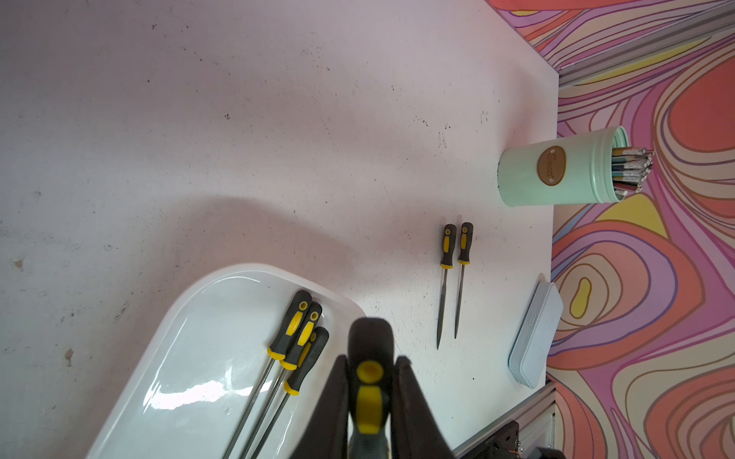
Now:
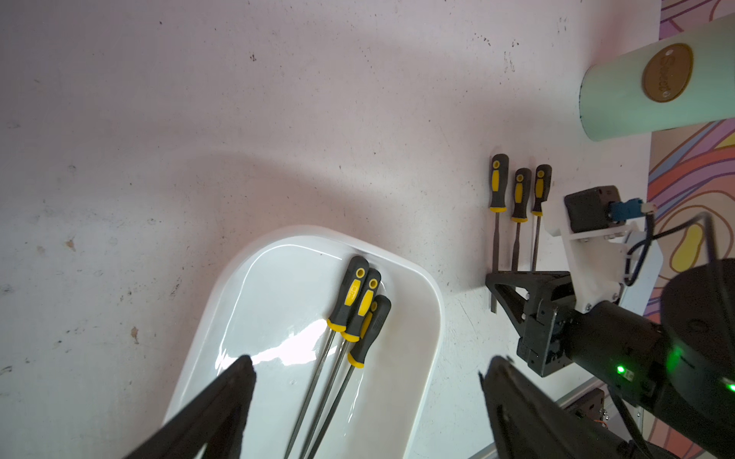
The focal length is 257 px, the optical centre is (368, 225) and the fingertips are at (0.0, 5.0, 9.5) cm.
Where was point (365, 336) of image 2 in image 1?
[302, 365]
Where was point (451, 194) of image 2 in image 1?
[390, 241]
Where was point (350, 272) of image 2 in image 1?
[294, 305]
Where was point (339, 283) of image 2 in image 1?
[283, 315]
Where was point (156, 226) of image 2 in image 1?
[112, 252]
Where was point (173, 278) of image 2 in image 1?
[121, 302]
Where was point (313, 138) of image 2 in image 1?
[273, 185]
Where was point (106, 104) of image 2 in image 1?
[84, 142]
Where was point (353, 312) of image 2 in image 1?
[293, 342]
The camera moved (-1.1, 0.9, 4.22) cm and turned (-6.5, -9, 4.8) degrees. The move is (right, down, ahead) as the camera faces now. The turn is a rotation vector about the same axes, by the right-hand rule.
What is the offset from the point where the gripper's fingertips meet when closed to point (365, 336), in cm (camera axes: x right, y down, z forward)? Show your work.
Same point in image 1: (302, 365)
Lens distortion: small
Corrected for the turn = (302, 365) rotated by (6.5, 9, -4.8) degrees = (356, 329)
Disparity in x = 356 - 365 = -9 px, too small to triangulate
Depth ~ 22.5 cm
Right of the camera ~ -0.3 cm
Down from the camera ~ 9.1 cm
Offset = (right, down, depth) - fingertips = (-0.3, 9.1, 22.5) - (0.0, 5.0, 9.5) = (-0.3, 4.1, 13.0) cm
Would closing now pinch that exact spot? no
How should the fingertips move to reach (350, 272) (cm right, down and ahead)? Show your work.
Same point in image 1: (294, 305)
Lens distortion: small
Corrected for the turn = (294, 305) rotated by (6.5, 9, -4.8) degrees = (343, 276)
Disparity in x = 343 - 350 = -7 px, too small to triangulate
Depth ~ 21.7 cm
Right of the camera ~ -1.5 cm
Down from the camera ~ 3.7 cm
Offset = (right, down, depth) - fingertips = (-1.5, 3.7, 21.7) - (0.0, 5.0, 9.5) = (-1.5, -1.3, 12.2) cm
Would closing now pinch that exact spot? no
